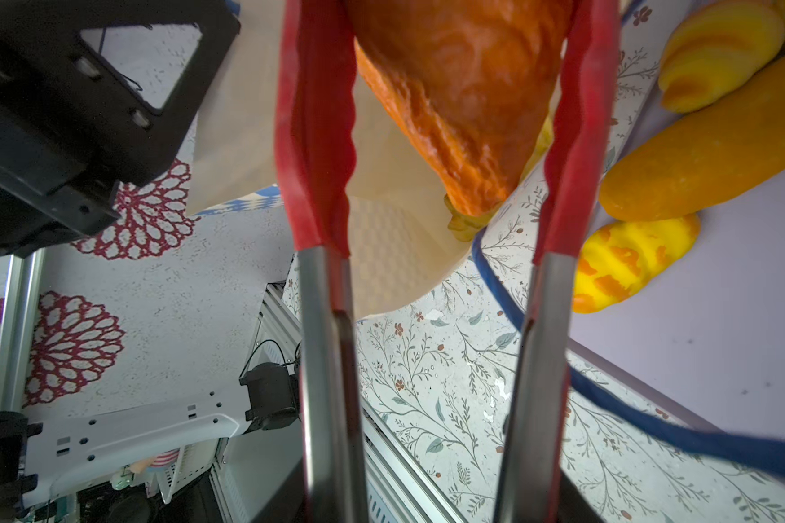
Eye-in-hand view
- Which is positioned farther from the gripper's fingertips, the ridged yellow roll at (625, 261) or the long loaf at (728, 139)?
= long loaf
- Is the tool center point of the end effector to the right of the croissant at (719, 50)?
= no
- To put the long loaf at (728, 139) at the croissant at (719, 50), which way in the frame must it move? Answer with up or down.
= up
